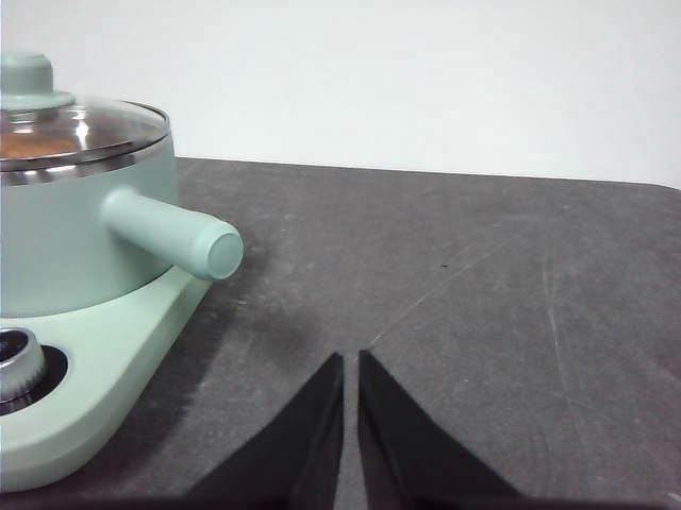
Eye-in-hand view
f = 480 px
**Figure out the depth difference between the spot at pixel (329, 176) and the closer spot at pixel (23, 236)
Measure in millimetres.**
Depth difference is 424 millimetres.

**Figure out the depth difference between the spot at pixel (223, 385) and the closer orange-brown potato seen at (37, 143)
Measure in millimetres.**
Depth difference is 56 millimetres.

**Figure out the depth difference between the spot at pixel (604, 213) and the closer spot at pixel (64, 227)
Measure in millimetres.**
Depth difference is 330 millimetres.

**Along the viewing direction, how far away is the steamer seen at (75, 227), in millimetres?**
263 millimetres from the camera.

